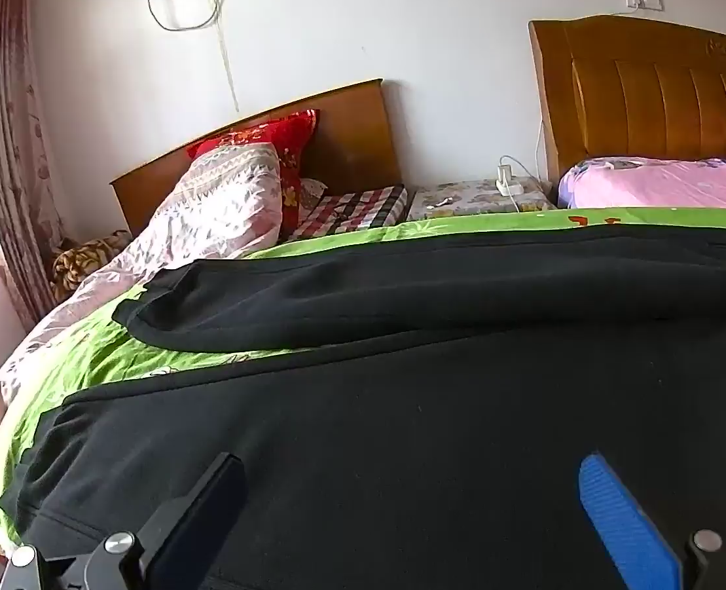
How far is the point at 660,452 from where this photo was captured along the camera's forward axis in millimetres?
166

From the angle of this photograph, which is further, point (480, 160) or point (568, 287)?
point (480, 160)

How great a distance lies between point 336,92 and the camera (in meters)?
1.537

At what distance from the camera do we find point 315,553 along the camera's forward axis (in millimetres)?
177

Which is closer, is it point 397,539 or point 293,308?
point 397,539

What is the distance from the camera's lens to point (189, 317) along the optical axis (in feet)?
1.591

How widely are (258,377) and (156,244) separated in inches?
52.51

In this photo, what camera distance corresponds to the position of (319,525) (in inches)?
7.57

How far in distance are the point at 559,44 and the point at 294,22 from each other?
1074 millimetres

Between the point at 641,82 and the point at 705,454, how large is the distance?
63.00 inches

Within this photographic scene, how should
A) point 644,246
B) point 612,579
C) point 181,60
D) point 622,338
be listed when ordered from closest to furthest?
point 612,579, point 622,338, point 644,246, point 181,60

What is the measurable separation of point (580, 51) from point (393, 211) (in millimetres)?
981

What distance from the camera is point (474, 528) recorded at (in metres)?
0.168

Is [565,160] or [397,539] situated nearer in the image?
[397,539]

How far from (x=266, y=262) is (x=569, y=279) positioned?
0.405 metres

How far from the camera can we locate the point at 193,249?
49.29 inches

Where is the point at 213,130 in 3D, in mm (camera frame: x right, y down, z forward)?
(-729, -799, 1743)

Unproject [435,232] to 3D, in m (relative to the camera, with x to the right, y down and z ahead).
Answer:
(0.093, -0.083, 0.520)

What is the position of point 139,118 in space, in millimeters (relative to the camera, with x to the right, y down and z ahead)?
(-1193, -954, 1757)

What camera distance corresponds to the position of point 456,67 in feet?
4.681

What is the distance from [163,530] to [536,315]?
286mm

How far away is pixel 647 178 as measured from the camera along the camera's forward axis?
94.8cm

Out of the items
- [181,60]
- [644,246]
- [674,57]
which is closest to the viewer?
[644,246]
